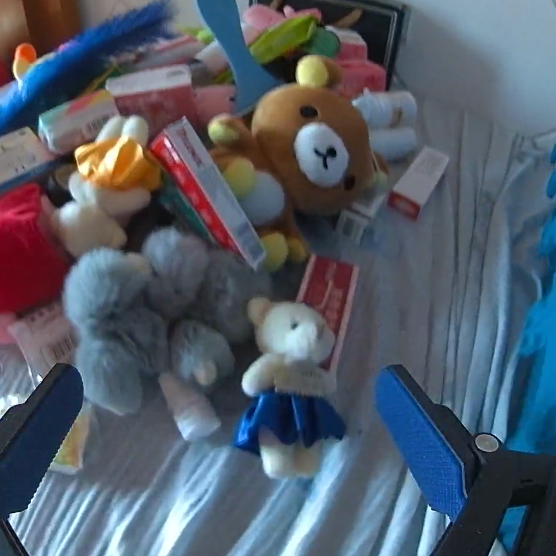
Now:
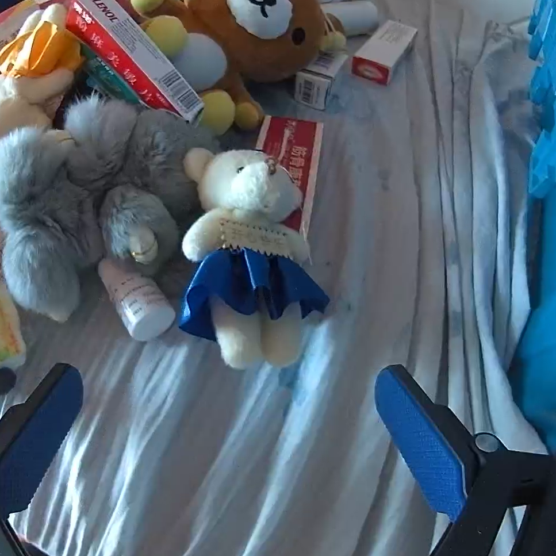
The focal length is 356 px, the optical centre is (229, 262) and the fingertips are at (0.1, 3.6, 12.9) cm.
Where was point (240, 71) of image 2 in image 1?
[294, 207]
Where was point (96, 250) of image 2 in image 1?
[162, 366]
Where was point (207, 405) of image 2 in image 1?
[239, 497]
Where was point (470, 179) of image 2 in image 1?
[475, 321]
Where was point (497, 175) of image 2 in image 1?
[498, 319]
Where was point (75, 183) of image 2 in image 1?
[151, 309]
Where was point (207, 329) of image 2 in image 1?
[254, 448]
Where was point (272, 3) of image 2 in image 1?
[333, 155]
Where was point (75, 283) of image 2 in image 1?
[140, 388]
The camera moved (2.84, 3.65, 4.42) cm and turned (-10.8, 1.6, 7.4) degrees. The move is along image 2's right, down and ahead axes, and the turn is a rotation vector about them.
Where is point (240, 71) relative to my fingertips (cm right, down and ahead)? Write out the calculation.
In image 1: (294, 207)
Lens distortion: too large to triangulate
Depth ≈ 23.7 cm
Right of the camera ≈ 0.8 cm
Down from the camera ≈ -14.2 cm
Offset = (right, down, depth) − fingertips = (0.8, -14.2, 23.7) − (0.1, 3.6, 12.9) = (0.7, -17.8, 10.8) cm
Between the fingers? no
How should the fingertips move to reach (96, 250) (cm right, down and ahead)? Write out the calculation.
In image 1: (162, 366)
Lens distortion: small
With the camera's turn undone = (162, 366) rotated by (10.8, -1.6, -7.4) degrees = (164, 305)
Parallax in x = 164 − 96 = 68 px
Pixels from centre = 164 − 229 = -65 px
Depth = (focal length × move right − pixels from centre × move ahead) / parallax = (356 × 2.84 − (-65) × 4.42) / 68 = (1011.04 − (-287.3)) / 68 = 1298.34 / 68 = 19.1 cm
Right of the camera ≈ -7.6 cm
Down from the camera ≈ -0.7 cm
Offset = (right, down, depth) − fingertips = (-7.6, -0.7, 19.1) − (0.1, 3.6, 12.9) = (-7.7, -4.3, 6.2) cm
Between the fingers? no
